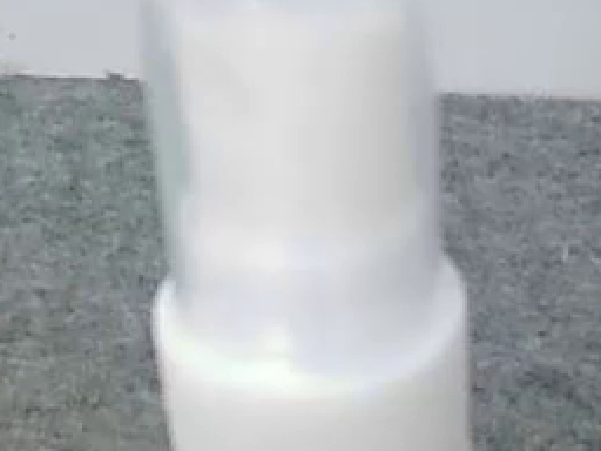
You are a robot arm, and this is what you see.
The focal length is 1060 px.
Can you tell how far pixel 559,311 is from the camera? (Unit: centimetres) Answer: ~36.6 centimeters
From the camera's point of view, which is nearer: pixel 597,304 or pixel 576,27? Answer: Pixel 597,304
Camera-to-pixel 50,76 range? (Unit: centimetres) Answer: ~49.0 centimeters
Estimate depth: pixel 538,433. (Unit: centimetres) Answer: ~33.4 centimeters
